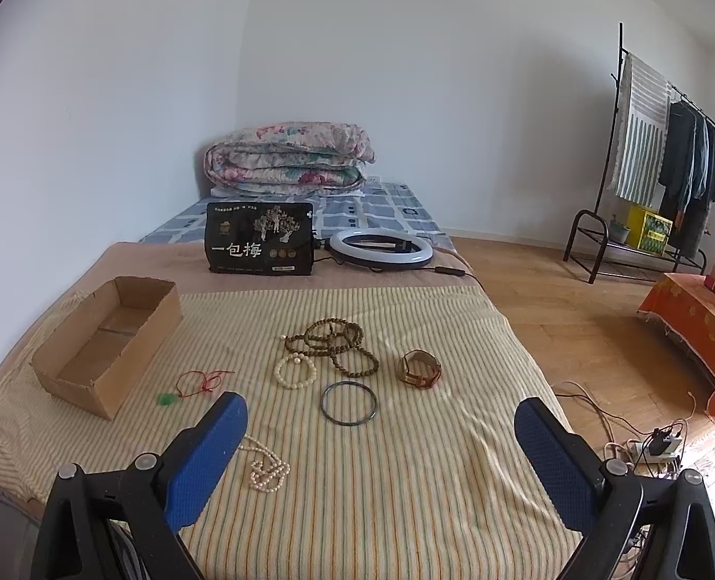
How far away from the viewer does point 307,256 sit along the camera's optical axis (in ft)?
2.139

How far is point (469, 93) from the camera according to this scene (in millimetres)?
1531

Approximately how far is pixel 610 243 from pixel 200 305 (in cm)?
203.4

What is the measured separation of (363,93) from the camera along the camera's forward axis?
60.96 inches

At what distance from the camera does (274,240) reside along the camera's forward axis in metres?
0.644

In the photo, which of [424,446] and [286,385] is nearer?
[424,446]

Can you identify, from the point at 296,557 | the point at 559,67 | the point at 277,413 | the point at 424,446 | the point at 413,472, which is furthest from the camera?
the point at 559,67

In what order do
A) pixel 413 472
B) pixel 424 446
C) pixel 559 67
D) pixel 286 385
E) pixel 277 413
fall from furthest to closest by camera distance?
1. pixel 559 67
2. pixel 286 385
3. pixel 277 413
4. pixel 424 446
5. pixel 413 472

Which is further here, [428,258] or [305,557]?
[428,258]

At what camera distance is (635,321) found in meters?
1.183

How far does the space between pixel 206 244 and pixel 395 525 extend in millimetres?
618

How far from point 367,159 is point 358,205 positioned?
0.240 m

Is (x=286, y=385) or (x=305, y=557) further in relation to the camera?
(x=286, y=385)

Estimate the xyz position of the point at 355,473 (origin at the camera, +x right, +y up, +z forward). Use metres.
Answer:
(-0.004, -0.186, 0.291)

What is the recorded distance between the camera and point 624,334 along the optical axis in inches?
42.55

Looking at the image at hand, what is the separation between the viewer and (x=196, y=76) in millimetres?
1028

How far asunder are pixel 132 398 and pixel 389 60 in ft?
6.082

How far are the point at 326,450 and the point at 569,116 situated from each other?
226.3 cm

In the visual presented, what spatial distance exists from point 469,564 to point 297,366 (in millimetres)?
323

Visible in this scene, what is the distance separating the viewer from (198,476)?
0.227ft

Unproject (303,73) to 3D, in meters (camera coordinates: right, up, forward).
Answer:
(-0.315, 1.198, 1.477)

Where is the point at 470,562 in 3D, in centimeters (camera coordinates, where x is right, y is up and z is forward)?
(9.6, -24.3, 19.7)

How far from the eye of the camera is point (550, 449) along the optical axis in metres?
0.071
